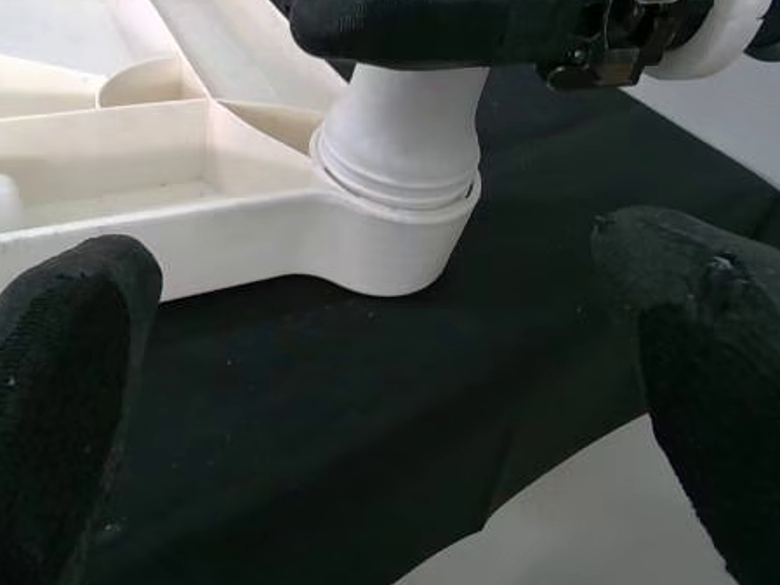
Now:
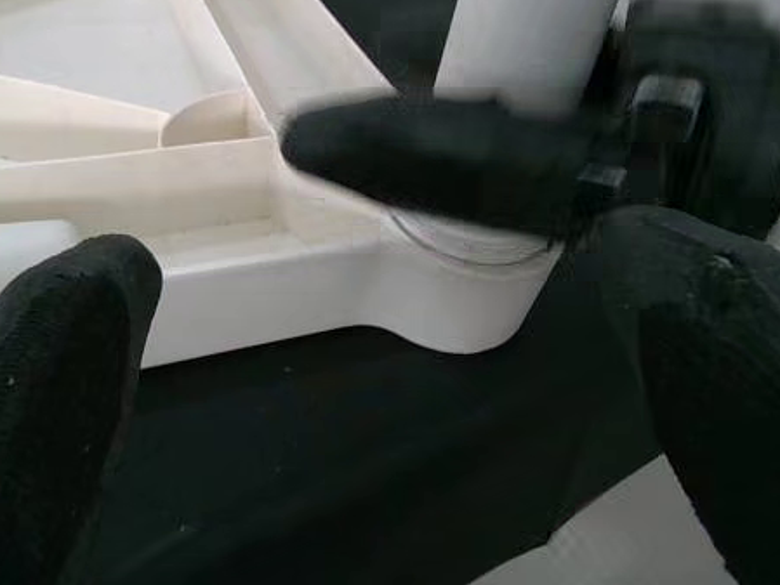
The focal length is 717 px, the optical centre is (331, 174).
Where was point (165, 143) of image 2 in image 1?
[103, 104]
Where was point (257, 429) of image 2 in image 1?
[201, 369]
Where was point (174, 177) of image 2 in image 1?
[111, 137]
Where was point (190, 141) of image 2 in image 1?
[127, 102]
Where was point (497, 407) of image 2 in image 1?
[424, 341]
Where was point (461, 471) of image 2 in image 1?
[392, 399]
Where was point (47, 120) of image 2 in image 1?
out of view
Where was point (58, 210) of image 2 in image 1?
out of view
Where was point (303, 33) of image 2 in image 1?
[230, 7]
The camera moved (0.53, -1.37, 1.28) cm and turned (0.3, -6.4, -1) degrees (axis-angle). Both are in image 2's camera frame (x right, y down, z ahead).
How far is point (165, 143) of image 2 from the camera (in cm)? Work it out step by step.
In image 1: (103, 104)
Lens distortion: small
With the camera's turn undone = (103, 104) rotated by (-0.3, 6.4, 1) degrees = (190, 107)
Shift in y = 107 - 143 = -36 px
Pixels from centre = 107 - 174 = -67 px
Depth = (focal length * move down - pixels from centre * move ahead) / shift = (717 * (-1.37) - (-67) * 1.28) / (-36) = (-982.29 - (-85.76)) / (-36) = -896.53 / (-36) = 24.9 cm
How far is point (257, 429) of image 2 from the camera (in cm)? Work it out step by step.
In image 1: (201, 369)
Lens distortion: small
With the camera's turn undone = (201, 369) rotated by (-0.3, 6.4, 1) degrees = (279, 369)
Shift in y = 369 - 429 = -60 px
Pixels from centre = 369 - 174 = 195 px
Depth = (focal length * move down - pixels from centre * move ahead) / shift = (717 * (-1.37) - 195 * 1.28) / (-60) = (-982.29 - 249.6) / (-60) = -1231.89 / (-60) = 20.5 cm
